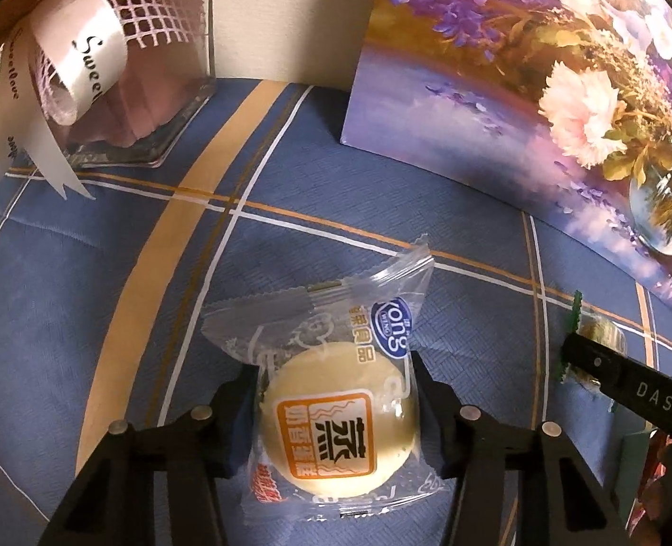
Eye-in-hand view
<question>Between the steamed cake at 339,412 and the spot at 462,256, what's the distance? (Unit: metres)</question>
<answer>I'd say 0.122 m.</answer>
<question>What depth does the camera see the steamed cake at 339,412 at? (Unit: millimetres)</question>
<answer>About 81 mm.</answer>
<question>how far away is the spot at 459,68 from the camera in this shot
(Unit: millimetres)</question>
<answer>About 128 mm.</answer>
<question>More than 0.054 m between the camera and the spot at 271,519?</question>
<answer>Yes.</answer>
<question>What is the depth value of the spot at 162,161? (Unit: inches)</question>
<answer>I'd say 6.5 in.</answer>
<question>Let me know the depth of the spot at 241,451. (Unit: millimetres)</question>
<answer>About 70 mm from the camera.</answer>
